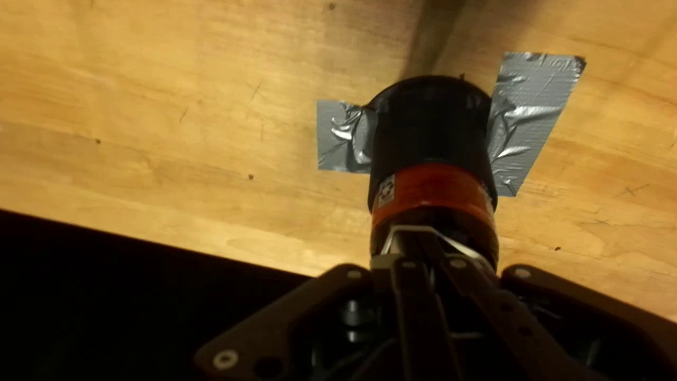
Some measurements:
Point x=83, y=175 or point x=647, y=194: which one is farther away from the camera? Format: JSON Answer: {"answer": "point x=83, y=175"}
Checking: how far is point x=586, y=156 from my camera right now, in centimetres? Round it. Format: JSON Answer: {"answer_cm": 29}
What is the depth value of point x=90, y=127, in centimetres? Round it. Format: JSON Answer: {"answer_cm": 33}
Tell me the distance between the camera and point x=427, y=53. [centimetres] Round it. Format: JSON Answer: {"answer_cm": 25}
How much is the distance from point x=83, y=175 to point x=21, y=110, in centimetres? Round it. Format: JSON Answer: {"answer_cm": 8}
Distance of point x=208, y=175 from the lens, in centimetres? Round it. Format: JSON Answer: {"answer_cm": 35}
